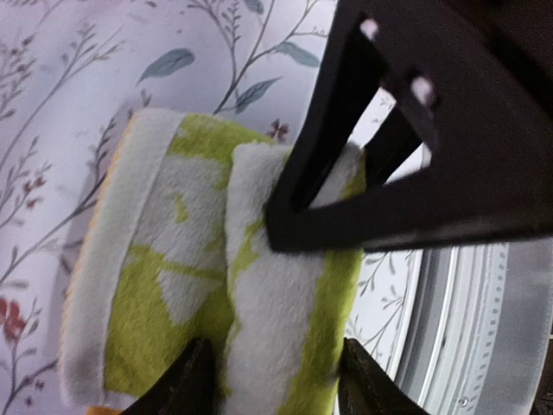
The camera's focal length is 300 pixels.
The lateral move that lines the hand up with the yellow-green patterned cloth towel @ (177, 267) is 3.1 centimetres to the left.
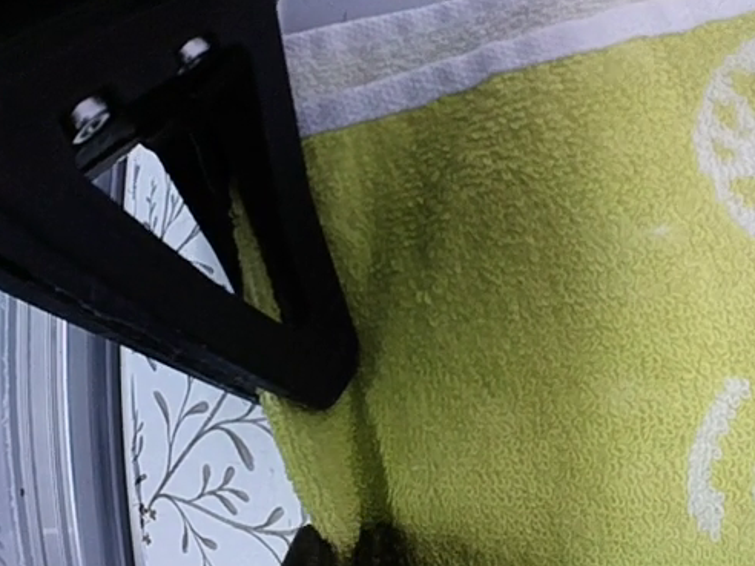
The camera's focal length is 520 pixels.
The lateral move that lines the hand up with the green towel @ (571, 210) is 3.5 centimetres to the right.
